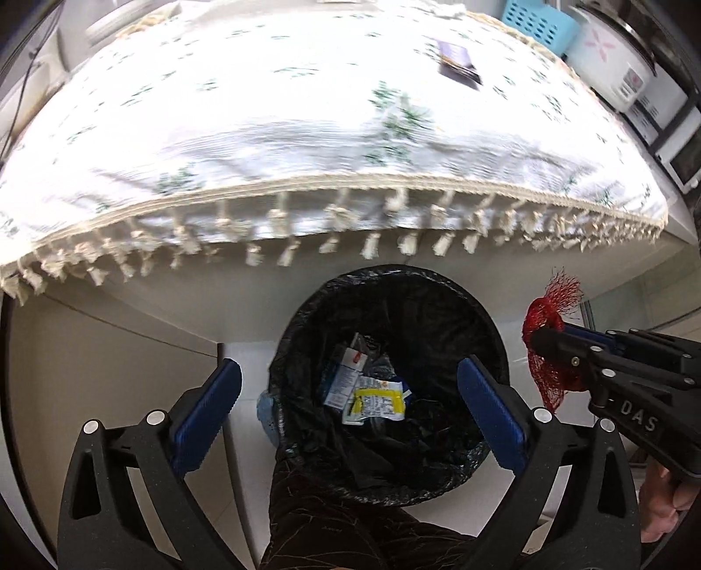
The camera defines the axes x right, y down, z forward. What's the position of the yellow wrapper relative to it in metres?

(0.050, 0.196, 0.436)

